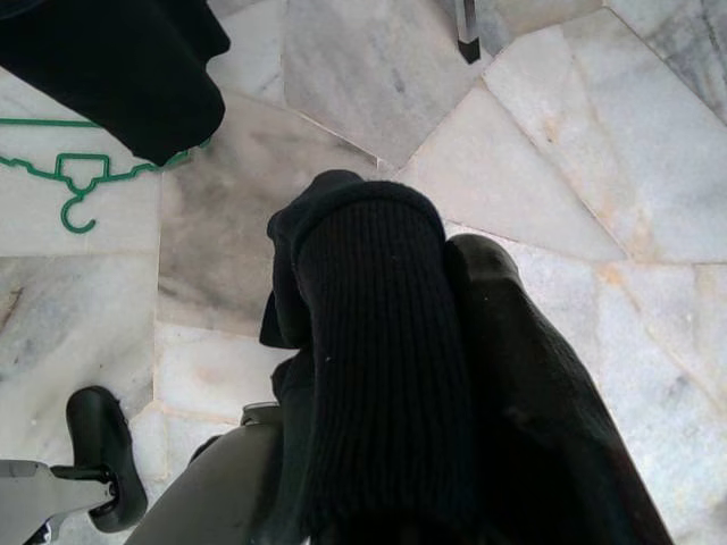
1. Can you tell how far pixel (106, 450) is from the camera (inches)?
23.3 inches
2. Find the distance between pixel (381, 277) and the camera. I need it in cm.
6.3 centimeters
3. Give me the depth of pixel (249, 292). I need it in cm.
64.2 centimeters
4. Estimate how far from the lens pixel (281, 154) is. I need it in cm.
66.2 centimeters
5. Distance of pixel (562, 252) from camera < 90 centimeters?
yep
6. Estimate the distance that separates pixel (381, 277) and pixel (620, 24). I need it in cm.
82.6 centimeters
